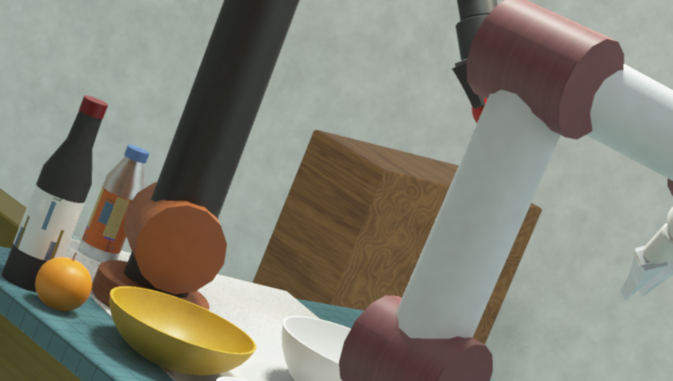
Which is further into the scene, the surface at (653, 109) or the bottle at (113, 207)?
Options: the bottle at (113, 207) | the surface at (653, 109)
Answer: the bottle at (113, 207)
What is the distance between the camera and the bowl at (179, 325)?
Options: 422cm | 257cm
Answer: 257cm
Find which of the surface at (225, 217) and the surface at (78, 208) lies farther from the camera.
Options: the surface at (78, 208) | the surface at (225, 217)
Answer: the surface at (225, 217)
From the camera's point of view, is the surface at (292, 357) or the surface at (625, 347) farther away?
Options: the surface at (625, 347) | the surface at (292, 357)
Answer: the surface at (625, 347)
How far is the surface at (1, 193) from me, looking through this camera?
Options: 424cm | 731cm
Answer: 424cm
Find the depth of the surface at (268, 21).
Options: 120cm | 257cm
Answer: 257cm
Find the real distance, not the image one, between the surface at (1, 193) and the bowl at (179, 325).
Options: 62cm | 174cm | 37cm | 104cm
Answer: 174cm
